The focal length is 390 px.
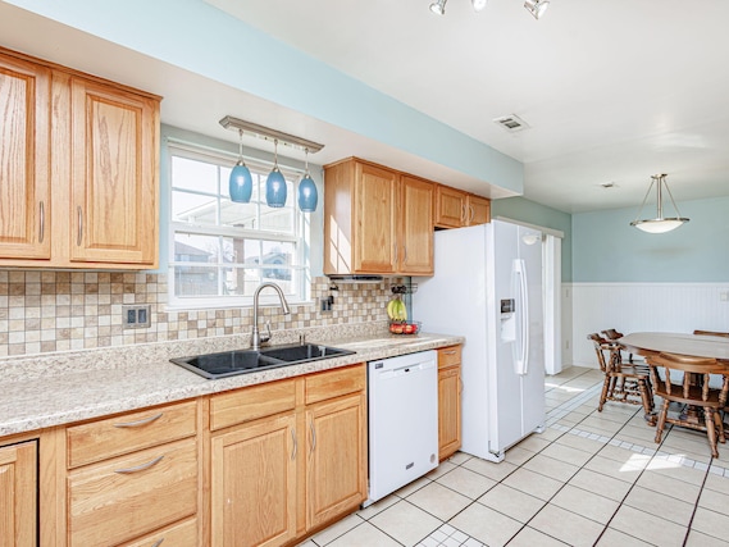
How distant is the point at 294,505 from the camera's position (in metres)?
1.88

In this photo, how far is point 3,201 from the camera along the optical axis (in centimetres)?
140

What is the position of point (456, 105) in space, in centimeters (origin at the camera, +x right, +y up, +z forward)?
(59, 107, 247)

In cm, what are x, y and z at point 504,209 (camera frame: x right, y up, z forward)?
(167, 77, 462)

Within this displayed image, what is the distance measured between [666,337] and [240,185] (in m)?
4.58

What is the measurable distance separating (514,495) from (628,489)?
751 mm

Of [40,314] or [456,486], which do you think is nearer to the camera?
[40,314]

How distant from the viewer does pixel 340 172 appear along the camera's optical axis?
2.69 meters

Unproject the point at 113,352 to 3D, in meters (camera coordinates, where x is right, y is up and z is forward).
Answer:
(-1.21, -0.38, 1.87)

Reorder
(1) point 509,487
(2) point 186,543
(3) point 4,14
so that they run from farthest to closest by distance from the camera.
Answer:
(1) point 509,487 > (2) point 186,543 > (3) point 4,14

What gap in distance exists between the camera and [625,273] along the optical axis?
5648mm

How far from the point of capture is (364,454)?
2.21 m

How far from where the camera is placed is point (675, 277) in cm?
526

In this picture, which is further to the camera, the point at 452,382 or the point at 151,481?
the point at 452,382

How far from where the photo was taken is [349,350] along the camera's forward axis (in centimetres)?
230

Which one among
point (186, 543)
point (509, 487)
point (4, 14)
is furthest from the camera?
point (509, 487)

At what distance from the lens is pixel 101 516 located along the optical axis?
1348 millimetres

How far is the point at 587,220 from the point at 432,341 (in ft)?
15.4

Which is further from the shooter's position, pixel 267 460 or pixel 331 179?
pixel 331 179

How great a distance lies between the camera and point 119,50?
140 cm

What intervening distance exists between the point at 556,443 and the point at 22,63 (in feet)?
12.9

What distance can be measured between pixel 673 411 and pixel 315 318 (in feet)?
12.5

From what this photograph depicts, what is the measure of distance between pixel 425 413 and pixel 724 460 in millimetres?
2301
